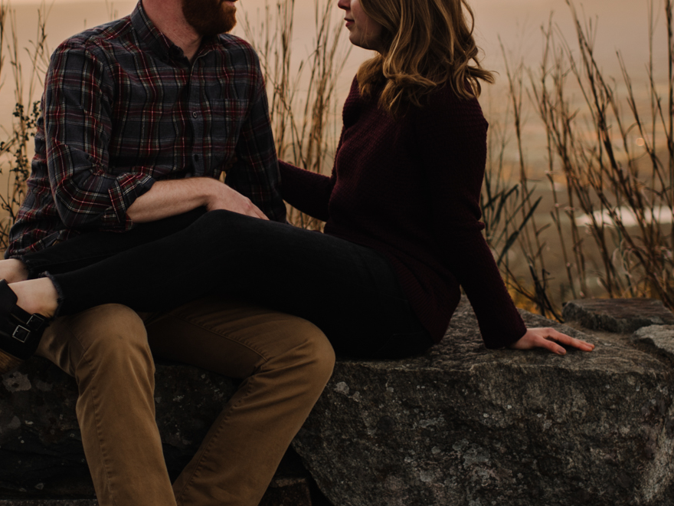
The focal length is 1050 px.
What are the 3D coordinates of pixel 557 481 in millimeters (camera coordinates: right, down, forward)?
(383, 398, 1898)

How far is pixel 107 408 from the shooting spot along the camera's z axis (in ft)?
5.33

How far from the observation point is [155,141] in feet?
6.36

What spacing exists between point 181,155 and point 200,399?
459 mm

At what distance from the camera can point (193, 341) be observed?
1.80 meters

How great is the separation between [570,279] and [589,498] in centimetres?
139

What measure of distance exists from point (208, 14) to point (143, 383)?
72cm

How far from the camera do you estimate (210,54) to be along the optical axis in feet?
6.56

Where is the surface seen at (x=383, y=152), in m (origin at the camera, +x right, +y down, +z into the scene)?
(0.08, -0.18, 1.87)

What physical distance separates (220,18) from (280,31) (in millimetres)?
1092

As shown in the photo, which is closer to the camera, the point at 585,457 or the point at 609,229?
the point at 585,457

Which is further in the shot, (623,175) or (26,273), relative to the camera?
(623,175)

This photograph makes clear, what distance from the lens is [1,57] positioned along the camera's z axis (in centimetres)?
293

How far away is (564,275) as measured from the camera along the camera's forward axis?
10.6 feet

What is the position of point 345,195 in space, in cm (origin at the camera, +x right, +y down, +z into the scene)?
(1, -11, 196)

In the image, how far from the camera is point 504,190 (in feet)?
10.3

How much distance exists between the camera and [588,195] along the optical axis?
3036 mm

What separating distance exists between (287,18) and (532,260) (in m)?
1.03

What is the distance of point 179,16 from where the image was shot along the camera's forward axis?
77.1 inches

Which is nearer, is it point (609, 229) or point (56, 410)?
point (56, 410)

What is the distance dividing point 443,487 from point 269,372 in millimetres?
389
